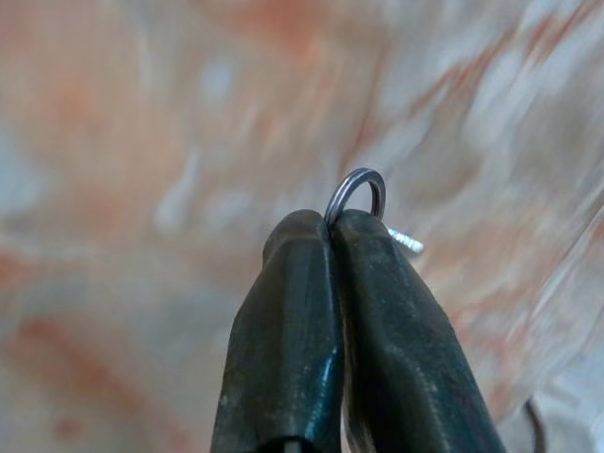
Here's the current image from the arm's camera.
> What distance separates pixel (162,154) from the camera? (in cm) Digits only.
12.5
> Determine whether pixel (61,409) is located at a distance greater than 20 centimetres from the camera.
No.
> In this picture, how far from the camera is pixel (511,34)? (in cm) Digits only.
18.3
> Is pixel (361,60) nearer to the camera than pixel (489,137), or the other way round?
pixel (361,60)
